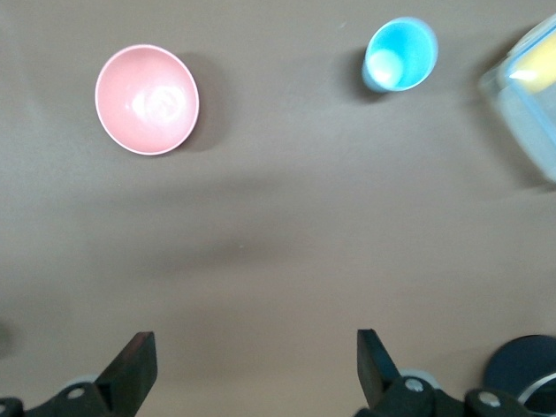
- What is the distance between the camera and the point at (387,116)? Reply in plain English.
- Roughly 47.3 centimeters from the viewpoint.
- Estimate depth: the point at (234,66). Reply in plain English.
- The depth is 47.2 centimeters.
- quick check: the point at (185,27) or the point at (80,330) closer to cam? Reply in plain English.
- The point at (185,27), I think.
